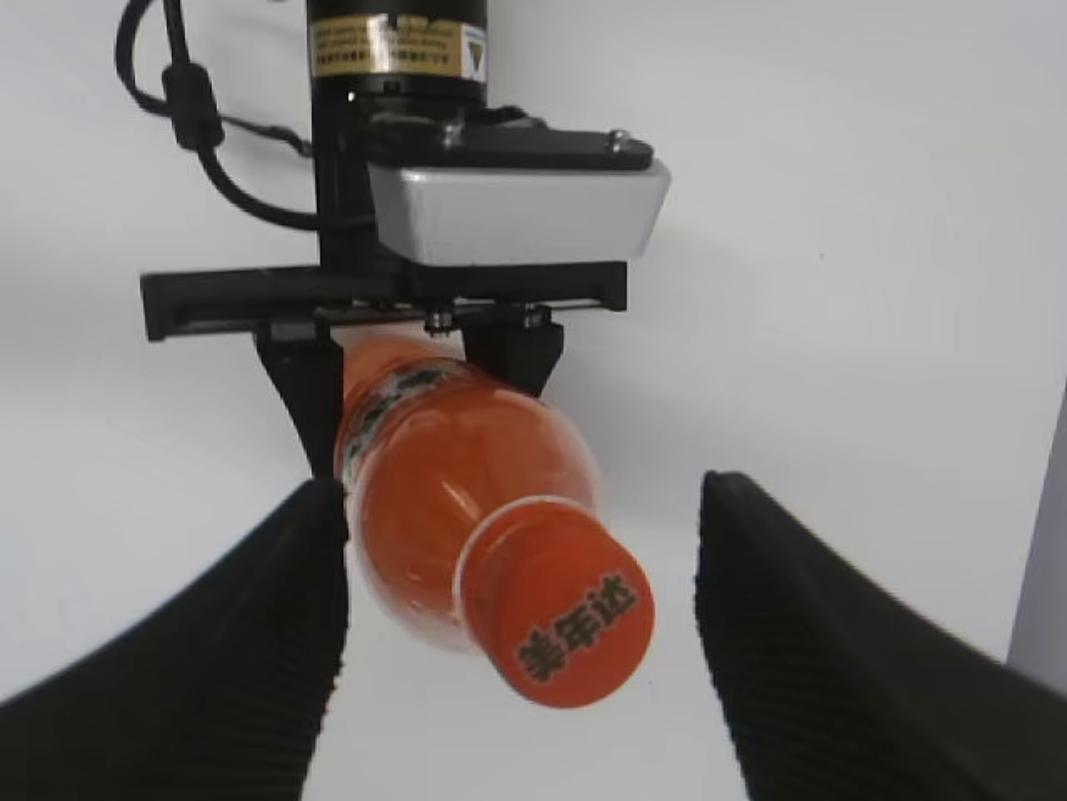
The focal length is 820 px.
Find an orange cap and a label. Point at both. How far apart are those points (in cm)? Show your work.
Orange cap: pixel (557, 601), depth ≈ 13.2 cm
Label: pixel (350, 45), depth ≈ 23.6 cm
Difference across the image ≈ 14.2 cm
Depth difference = 23.6 - 13.2 = 10.4 cm
Distance = sqrt(difference across the image^2 + depth difference^2) = sqrt(14.2^2 + 10.4^2) = 17.6 cm
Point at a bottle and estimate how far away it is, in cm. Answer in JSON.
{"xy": [484, 543], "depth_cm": 13.9}
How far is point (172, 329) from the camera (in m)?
0.24
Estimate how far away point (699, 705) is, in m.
0.41
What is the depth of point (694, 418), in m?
0.40
